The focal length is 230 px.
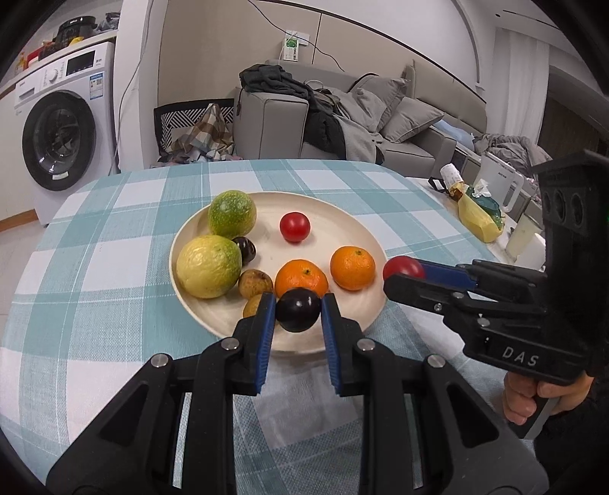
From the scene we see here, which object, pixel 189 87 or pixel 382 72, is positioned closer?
pixel 189 87

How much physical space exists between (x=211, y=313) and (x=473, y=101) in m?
3.099

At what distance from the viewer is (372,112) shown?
1.072 m

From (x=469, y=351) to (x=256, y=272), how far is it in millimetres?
149

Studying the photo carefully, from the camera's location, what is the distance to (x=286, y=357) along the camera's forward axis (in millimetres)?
148

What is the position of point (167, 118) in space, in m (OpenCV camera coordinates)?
(-0.737, -0.695, 1.056)

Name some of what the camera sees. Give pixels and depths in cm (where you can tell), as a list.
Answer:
- bare tablecloth (114, 305): 14.6 cm
- cream plate (365, 244)
- small tomato (294, 227): 22.5 cm
- orange (302, 277): 16.4 cm

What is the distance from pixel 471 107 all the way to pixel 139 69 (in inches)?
117.30

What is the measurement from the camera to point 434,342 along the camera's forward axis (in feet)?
0.547

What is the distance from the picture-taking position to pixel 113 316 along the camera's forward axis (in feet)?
0.453

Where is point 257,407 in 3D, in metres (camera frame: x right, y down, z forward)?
(-0.024, 0.104, 0.116)

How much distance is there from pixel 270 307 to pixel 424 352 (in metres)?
0.145

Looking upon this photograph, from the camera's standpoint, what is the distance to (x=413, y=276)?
12.8 cm

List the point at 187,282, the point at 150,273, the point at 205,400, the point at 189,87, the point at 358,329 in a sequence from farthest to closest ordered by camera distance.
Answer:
the point at 189,87 → the point at 150,273 → the point at 187,282 → the point at 358,329 → the point at 205,400

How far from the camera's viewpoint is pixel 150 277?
17.7cm

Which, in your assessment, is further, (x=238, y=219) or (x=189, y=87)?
(x=189, y=87)

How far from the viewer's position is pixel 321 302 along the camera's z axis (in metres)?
0.121

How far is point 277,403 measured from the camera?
120mm
